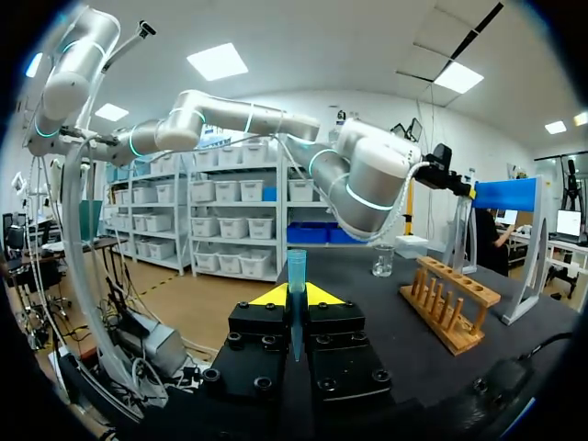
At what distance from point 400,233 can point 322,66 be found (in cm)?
240.6

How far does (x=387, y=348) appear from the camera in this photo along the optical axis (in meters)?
0.209

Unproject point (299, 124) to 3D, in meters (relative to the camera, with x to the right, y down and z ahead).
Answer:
(0.007, -0.299, 0.597)

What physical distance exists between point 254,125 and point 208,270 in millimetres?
2062

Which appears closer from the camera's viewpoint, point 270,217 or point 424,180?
point 424,180

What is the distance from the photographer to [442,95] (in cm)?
189.2

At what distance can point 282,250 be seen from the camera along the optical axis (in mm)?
2036

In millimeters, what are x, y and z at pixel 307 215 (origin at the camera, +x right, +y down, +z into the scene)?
(123, 11, 2545)

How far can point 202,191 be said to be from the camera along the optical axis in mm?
2027

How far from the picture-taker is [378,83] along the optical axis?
81.22 inches

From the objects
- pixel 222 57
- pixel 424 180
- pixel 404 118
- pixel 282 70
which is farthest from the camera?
pixel 404 118

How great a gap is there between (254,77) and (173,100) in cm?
152.0

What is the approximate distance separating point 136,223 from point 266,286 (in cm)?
229.4

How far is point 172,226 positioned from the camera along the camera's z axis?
8.481 ft

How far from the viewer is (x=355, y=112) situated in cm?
237.5

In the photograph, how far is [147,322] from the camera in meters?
0.680

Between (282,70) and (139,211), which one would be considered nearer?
(282,70)

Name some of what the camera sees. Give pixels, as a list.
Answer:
- rack (449, 305)
- beaker (382, 261)
